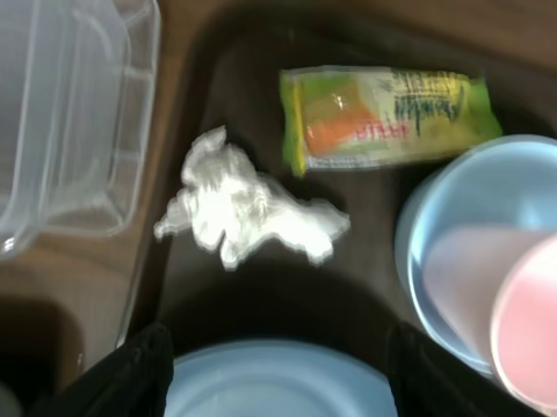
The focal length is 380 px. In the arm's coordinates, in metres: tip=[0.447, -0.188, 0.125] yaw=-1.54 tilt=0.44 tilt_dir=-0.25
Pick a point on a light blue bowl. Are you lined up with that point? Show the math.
Light blue bowl: pixel (523, 183)
Where the gripper would land: (245, 257)
Gap right in the picture: about 0.158 m
Gap up in the picture: about 0.046 m
Picture right, in the arm's axes = (cos(yaw), sin(yaw)) = (cos(-1.54), sin(-1.54)) = (0.031, -1.000)
Picture up, in the arm's axes = (-sin(yaw), cos(yaw)) = (1.000, 0.031)
Move = gap right * picture right + gap up * picture up = 0.158 * (0.031, -1.000) + 0.046 * (1.000, 0.031) = (0.051, -0.157) m
Target = tip + move = (0.447, -0.188) + (0.051, -0.157) = (0.498, -0.345) m
Length of the move = sqrt(0.051^2 + (-0.157)^2) = 0.165 m
Lined up (within 0.02 m)? 0.165 >= 0.02, so no
